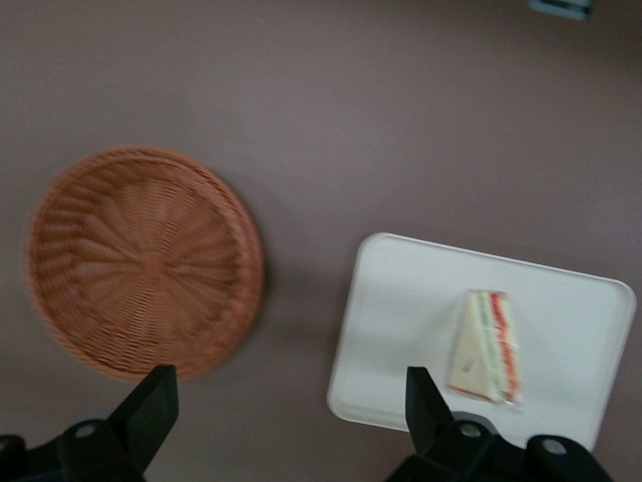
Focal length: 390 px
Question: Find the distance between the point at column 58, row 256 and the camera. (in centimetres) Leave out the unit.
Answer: 49.7

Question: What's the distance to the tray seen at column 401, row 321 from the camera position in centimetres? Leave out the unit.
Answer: 52.9

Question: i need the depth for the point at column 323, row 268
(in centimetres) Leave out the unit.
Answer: 52.3

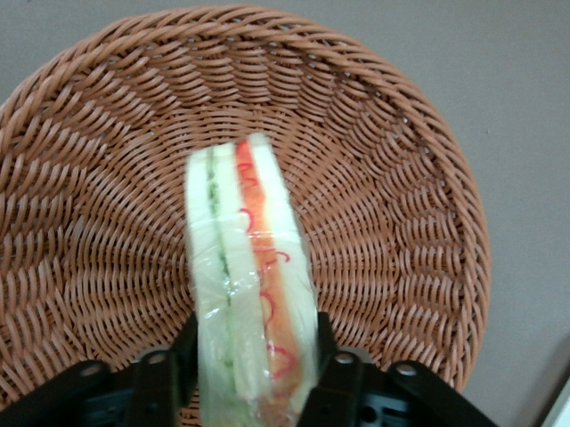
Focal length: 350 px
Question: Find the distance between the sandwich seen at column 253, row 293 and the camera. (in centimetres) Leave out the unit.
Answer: 13.9

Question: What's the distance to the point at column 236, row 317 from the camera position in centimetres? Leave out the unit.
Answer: 13.6

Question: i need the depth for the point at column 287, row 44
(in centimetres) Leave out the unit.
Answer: 18.3

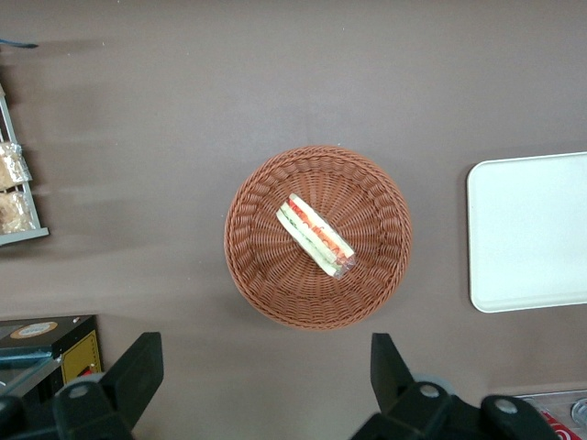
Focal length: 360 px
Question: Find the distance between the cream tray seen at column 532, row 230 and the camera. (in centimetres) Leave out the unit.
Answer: 61.3

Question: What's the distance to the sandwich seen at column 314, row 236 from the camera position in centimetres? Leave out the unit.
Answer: 51.6

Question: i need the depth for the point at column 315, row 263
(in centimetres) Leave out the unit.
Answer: 60.2

